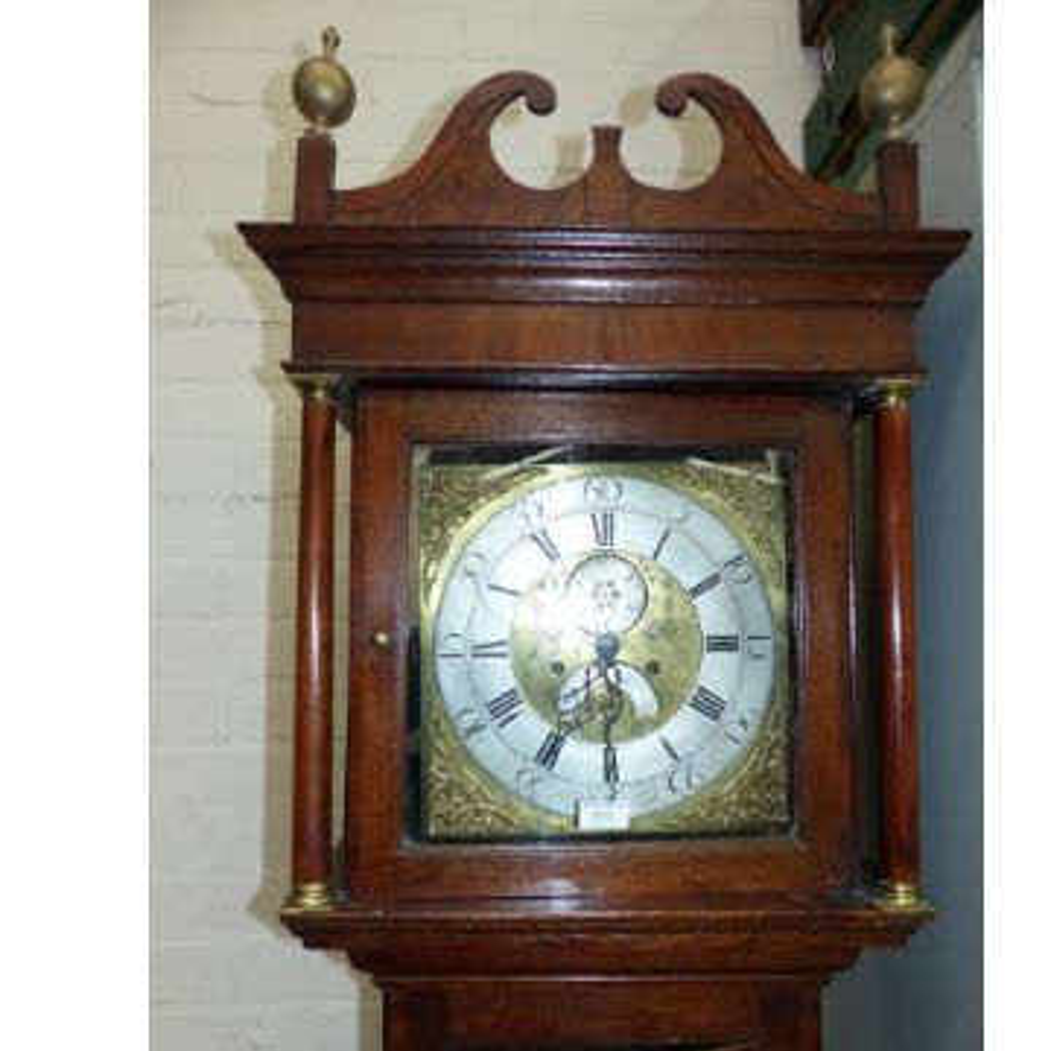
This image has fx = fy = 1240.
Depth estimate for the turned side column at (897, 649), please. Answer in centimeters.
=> 101.1 cm
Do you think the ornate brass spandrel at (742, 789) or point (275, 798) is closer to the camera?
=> The ornate brass spandrel at (742, 789)
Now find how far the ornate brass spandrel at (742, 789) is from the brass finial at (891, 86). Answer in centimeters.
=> 59.1 cm
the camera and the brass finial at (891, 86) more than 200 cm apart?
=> No
